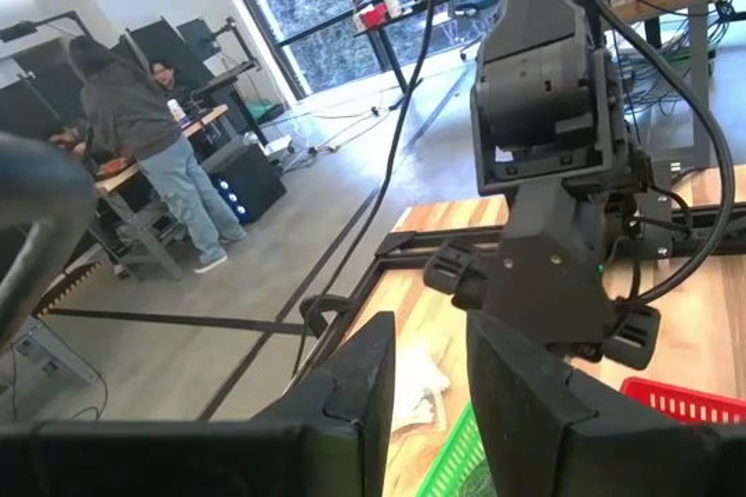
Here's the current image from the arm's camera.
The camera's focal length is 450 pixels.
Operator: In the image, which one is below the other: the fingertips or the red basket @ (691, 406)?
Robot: the red basket @ (691, 406)
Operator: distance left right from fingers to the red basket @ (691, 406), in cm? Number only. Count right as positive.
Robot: 22.4
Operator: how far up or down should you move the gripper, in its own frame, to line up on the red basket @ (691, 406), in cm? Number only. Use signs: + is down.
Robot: 17.9
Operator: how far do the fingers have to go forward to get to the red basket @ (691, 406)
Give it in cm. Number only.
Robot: 19.3
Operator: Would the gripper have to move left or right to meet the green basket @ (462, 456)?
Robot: right
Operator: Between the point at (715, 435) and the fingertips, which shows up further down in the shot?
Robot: the point at (715, 435)
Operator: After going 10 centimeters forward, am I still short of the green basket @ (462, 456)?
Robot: yes
